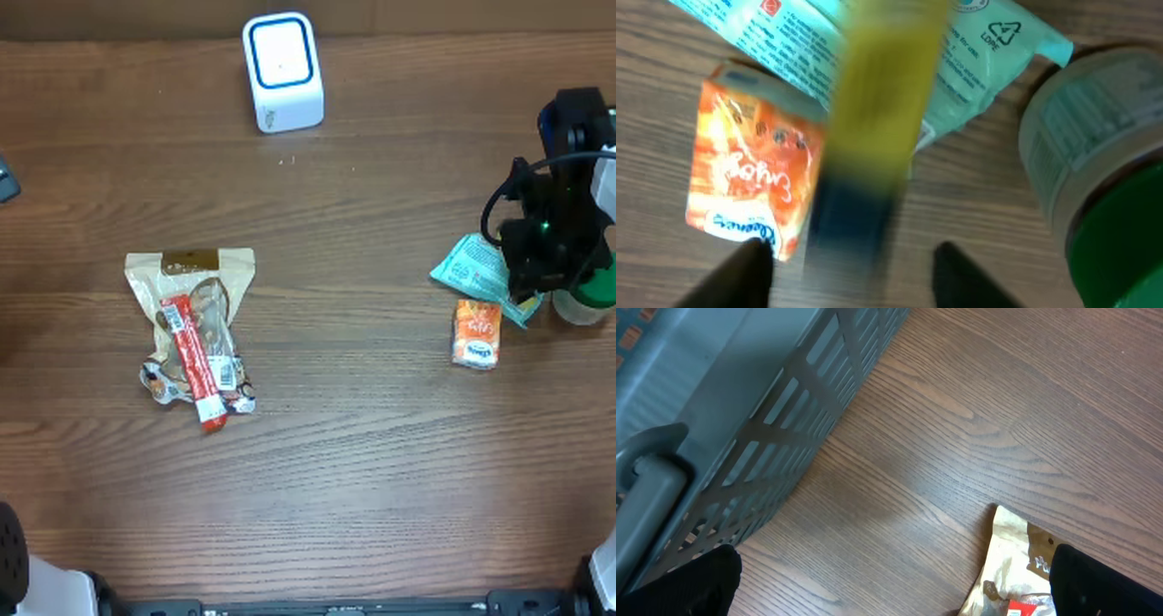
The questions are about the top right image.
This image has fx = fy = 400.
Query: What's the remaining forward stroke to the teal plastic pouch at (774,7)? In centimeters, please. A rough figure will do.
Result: 5 centimeters from the fingertips.
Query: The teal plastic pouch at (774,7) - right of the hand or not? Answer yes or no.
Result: no
